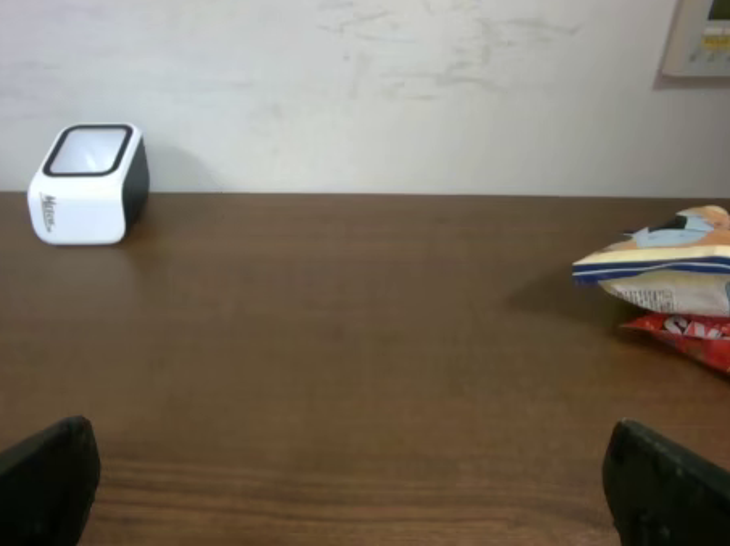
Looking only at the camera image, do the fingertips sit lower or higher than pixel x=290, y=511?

Higher

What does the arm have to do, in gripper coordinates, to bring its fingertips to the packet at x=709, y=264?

20.3 cm right; 5.6 cm down; 19.4 cm forward

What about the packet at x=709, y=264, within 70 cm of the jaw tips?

Yes

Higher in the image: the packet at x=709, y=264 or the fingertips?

The packet at x=709, y=264

